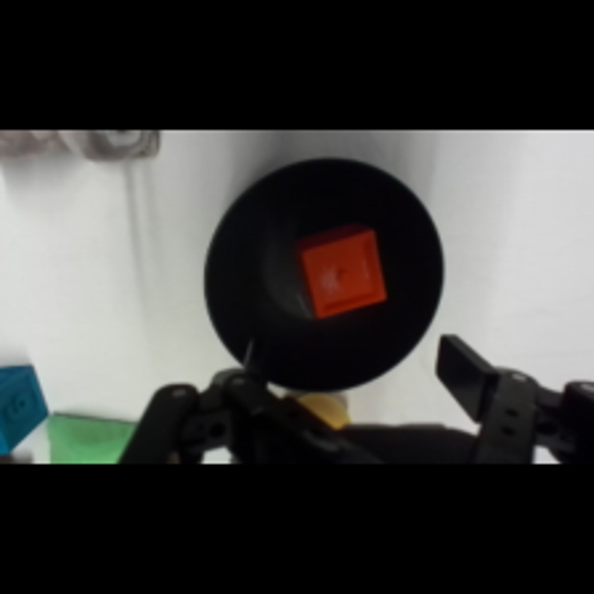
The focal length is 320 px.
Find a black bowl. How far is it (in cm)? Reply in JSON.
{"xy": [255, 290], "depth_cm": 28.0}
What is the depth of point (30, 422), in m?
0.29
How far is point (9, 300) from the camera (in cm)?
28.1
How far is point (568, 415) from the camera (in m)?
0.10
